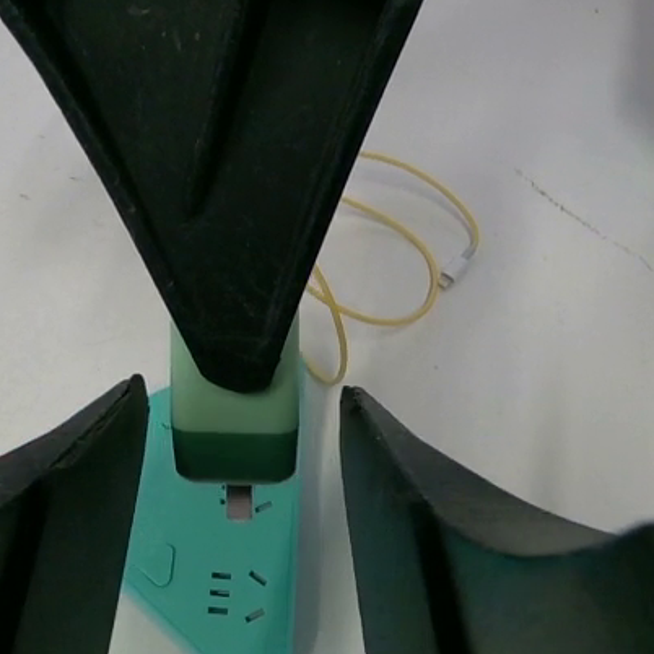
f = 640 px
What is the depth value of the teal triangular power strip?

9.6in.

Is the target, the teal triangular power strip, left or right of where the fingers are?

Left.

